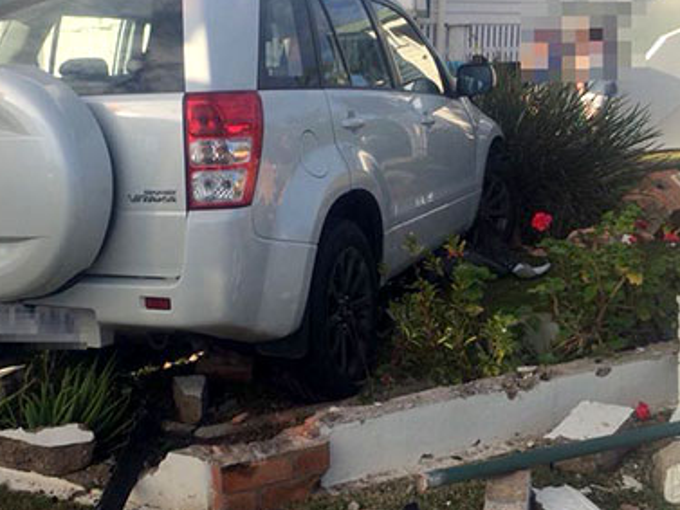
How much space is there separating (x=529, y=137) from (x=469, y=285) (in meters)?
3.53

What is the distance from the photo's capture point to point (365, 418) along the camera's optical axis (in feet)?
12.5

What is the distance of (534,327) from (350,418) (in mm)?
1251

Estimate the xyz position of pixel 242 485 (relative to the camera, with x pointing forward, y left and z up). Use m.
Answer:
(3.45, 0.34, -0.81)

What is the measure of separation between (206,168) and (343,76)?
4.15ft

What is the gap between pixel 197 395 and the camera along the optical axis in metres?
4.25

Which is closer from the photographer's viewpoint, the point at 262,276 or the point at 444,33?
the point at 262,276

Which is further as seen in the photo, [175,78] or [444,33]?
[444,33]

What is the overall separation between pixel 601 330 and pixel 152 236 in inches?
84.2

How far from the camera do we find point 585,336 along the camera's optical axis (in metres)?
4.53

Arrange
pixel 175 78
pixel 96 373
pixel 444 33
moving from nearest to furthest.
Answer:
pixel 175 78
pixel 96 373
pixel 444 33

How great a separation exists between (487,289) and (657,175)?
254 cm

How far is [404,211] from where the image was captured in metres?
5.11

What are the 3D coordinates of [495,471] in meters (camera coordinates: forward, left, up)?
(3.42, -0.53, -0.74)

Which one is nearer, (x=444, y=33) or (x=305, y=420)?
(x=305, y=420)

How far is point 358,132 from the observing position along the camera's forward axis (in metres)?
4.53

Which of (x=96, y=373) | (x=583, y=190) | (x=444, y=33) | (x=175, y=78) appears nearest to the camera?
(x=175, y=78)

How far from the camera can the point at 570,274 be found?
4688 mm

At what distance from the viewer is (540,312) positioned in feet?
16.2

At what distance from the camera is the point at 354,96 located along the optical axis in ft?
15.1

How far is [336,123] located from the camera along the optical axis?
4.32 metres

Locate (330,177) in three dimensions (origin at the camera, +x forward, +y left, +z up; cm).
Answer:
(415, 4, 33)

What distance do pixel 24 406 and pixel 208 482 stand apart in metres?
1.16
